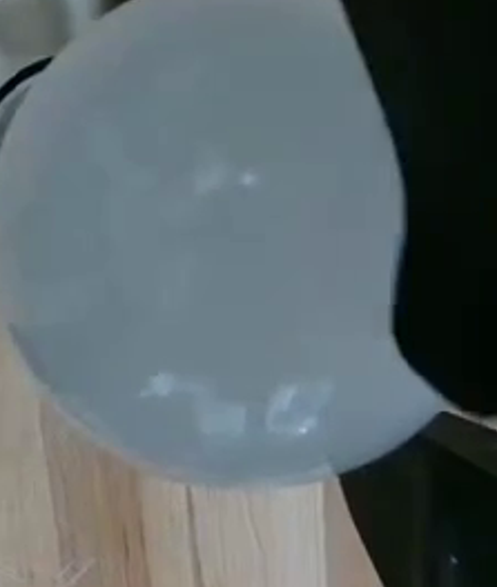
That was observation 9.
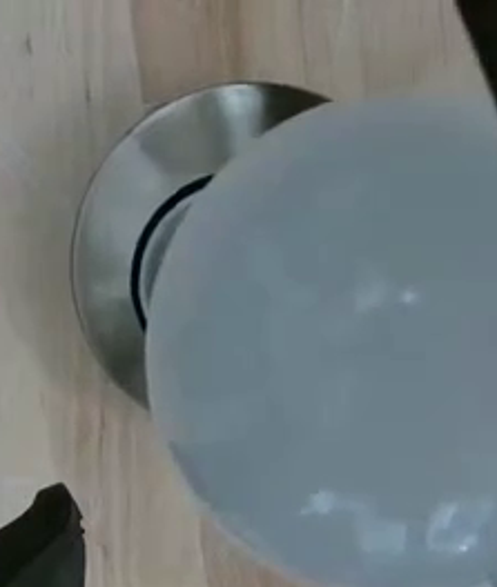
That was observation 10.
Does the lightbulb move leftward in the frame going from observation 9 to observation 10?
no
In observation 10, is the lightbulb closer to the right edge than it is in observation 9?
yes
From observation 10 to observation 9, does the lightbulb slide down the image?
no
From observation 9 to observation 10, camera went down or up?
up
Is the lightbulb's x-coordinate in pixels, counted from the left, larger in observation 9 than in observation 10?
no
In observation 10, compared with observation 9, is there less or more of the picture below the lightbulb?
less
